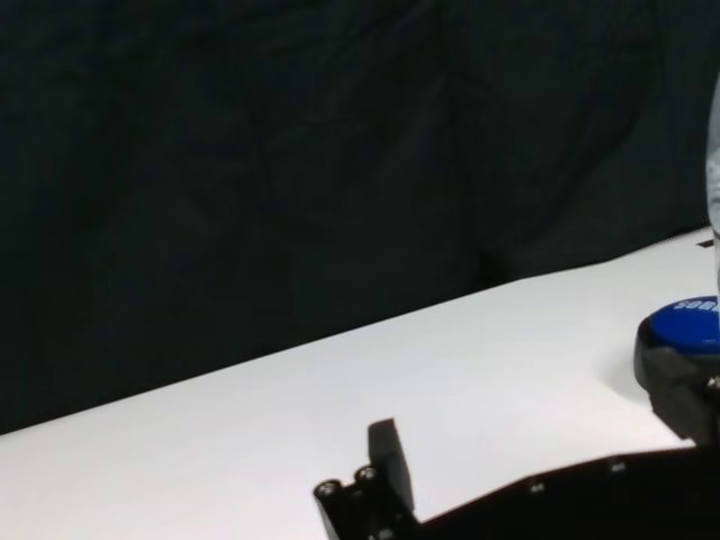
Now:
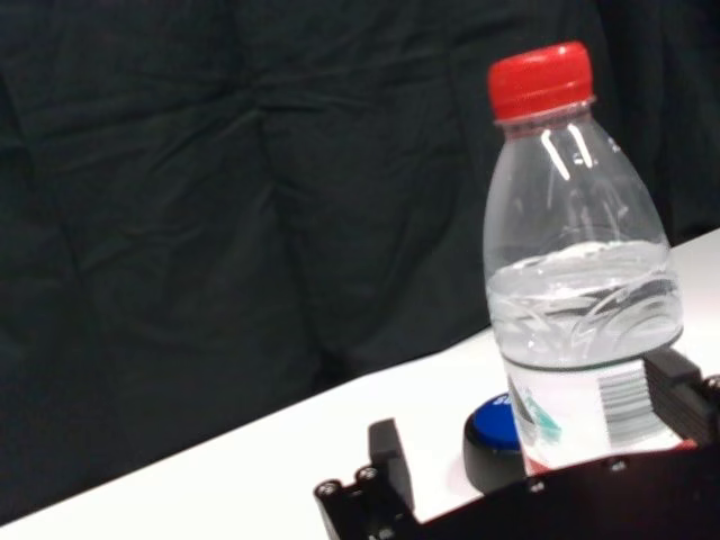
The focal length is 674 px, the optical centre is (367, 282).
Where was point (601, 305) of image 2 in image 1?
out of view
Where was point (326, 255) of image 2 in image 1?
[494, 154]
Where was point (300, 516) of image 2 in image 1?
[460, 398]
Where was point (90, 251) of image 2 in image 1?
[273, 136]
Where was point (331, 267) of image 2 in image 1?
[498, 166]
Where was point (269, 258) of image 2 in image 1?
[436, 153]
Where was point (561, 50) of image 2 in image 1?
out of view
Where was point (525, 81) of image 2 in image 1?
out of view
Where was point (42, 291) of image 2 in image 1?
[230, 172]
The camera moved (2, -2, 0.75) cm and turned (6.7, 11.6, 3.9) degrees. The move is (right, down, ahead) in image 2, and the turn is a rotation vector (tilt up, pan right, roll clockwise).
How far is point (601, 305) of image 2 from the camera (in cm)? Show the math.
Same point in image 1: out of view, so can't triangulate
Depth by eye ≈ 21.1 cm
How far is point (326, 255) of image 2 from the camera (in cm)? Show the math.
Same point in image 1: (494, 154)
Lens distortion: small
Without the rotation = (494, 154) rotated by (-6.7, -11.6, -3.9) degrees = (349, 232)
Parallax in x = 349 - 326 = 23 px
Pixels from centre = 349 - 367 = -18 px
Depth = (focal length × move right - pixels from centre × move ahead) / parallax = (674 × 2 - (-18) × 0.75) / 23 = (1348 - (-13.5)) / 23 = 1361.5 / 23 = 59.2 cm
